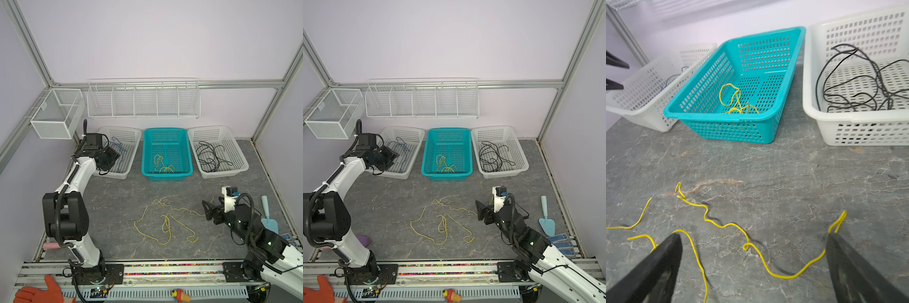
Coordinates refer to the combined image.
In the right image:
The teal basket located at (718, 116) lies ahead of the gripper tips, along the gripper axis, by 23 cm.
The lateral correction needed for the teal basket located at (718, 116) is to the left.
